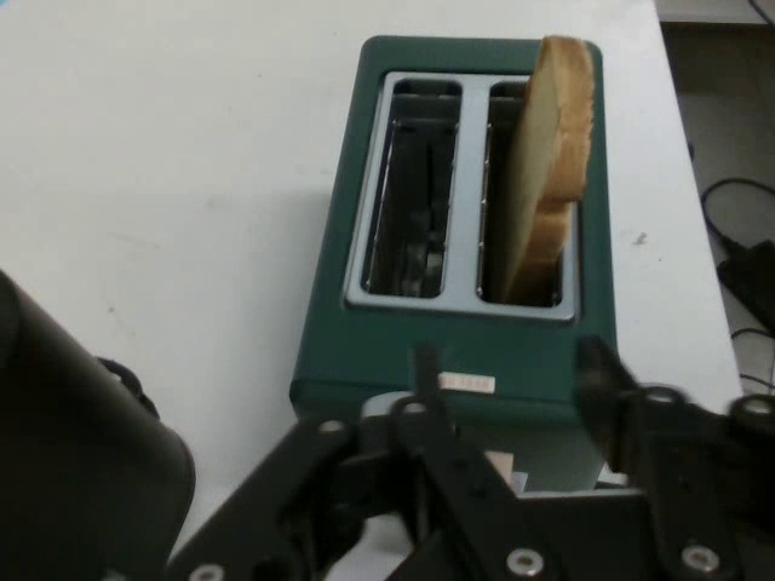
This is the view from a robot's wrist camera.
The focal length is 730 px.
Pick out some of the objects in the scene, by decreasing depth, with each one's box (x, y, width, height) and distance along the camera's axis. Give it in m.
green toaster: [291, 36, 324, 454]; 0.397 m
bread slice: [487, 36, 106, 269]; 0.295 m

